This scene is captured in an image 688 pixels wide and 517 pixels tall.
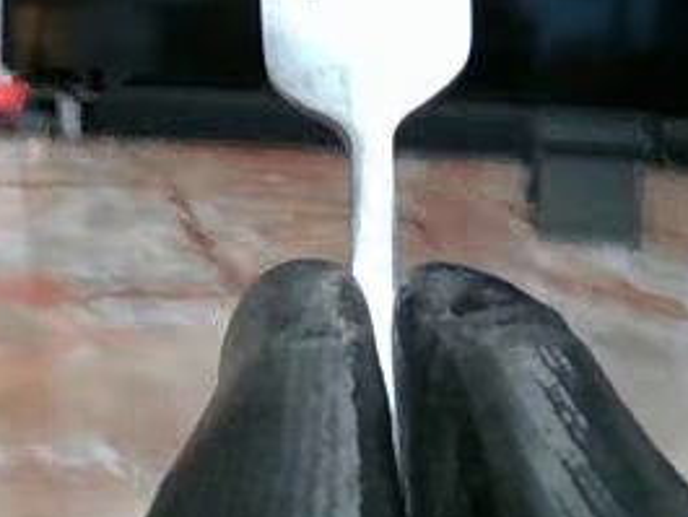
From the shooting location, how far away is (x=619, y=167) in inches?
26.66

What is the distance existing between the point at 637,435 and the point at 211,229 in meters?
0.59

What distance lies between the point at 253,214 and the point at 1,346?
0.803 ft

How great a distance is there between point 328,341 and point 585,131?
63.9cm

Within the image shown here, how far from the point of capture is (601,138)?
689 millimetres

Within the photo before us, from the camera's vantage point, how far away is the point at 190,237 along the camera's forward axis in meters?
0.63

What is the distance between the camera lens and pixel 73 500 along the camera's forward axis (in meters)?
0.35

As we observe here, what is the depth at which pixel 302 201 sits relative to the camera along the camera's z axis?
0.72m

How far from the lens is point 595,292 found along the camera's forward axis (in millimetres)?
570

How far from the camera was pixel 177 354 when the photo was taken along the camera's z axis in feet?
1.54

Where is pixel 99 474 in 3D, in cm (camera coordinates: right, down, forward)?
(-8.9, 7.9, 36.9)

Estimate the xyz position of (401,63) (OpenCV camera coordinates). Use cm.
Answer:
(0.6, -2.1, 11.8)

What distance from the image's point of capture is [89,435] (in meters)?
0.40

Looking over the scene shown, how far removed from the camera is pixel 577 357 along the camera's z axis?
0.08 m

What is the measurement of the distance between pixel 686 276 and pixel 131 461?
0.35 meters

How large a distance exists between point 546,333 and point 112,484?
308mm

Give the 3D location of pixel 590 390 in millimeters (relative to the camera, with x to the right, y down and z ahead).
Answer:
(17, 9, 74)
